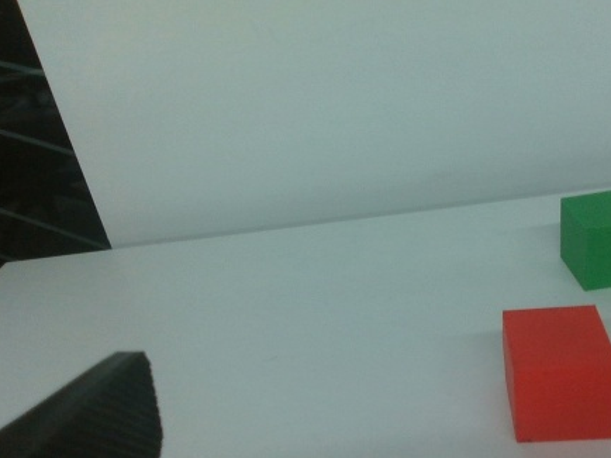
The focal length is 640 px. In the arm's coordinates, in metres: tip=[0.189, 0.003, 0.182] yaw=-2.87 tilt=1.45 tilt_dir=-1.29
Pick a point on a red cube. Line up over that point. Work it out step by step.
Red cube: at (561, 374)
Where the gripper would land: below the image
Gap right in the image: about 0.070 m
Gap up in the image: about 0.141 m
Image right, in the arm's axes = (cos(yaw), sin(yaw)) = (cos(-2.87), sin(-2.87)) = (-0.963, -0.268)
Image up, in the arm's axes = (-sin(yaw), cos(yaw)) = (0.268, -0.963)
Move = gap right * image right + gap up * image up = 0.070 * (-0.963, -0.268) + 0.141 * (0.268, -0.963) = (-0.030, -0.155) m
Target = tip + move = (0.189, 0.003) + (-0.030, -0.155) = (0.159, -0.152) m
Distance to move = sqrt((-0.030)^2 + (-0.155)^2) = 0.158 m
Lined up before the move (within 0.02 m)? 0.158 >= 0.02, so no
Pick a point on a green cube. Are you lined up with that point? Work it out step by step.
Green cube: at (610, 237)
Where the gripper would land: below the image
Gap right in the image: about 0.138 m
Gap up in the image: about 0.275 m
Image right, in the arm's axes = (cos(yaw), sin(yaw)) = (cos(-2.87), sin(-2.87)) = (-0.963, -0.268)
Image up, in the arm's axes = (-sin(yaw), cos(yaw)) = (0.268, -0.963)
Move = gap right * image right + gap up * image up = 0.138 * (-0.963, -0.268) + 0.275 * (0.268, -0.963) = (-0.059, -0.302) m
Target = tip + move = (0.189, 0.003) + (-0.059, -0.302) = (0.130, -0.299) m
Distance to move = sqrt((-0.059)^2 + (-0.302)^2) = 0.308 m
Lined up (within 0.02 m)? 0.308 >= 0.02, so no
